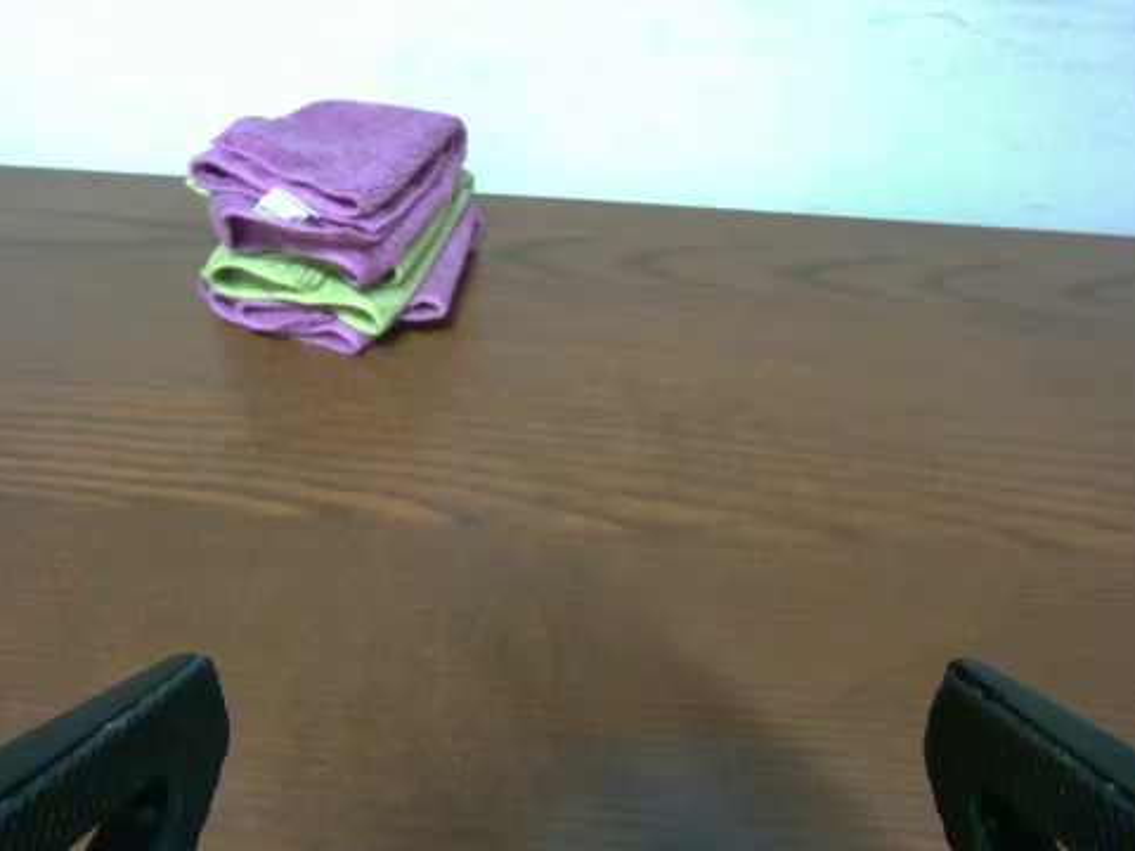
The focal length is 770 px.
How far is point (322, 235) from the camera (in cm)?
36.4
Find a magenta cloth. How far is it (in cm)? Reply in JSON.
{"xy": [362, 157], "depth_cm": 39.7}
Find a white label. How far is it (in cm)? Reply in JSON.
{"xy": [277, 204], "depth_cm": 35.7}
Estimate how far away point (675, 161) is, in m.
0.59
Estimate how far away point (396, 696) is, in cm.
26.0
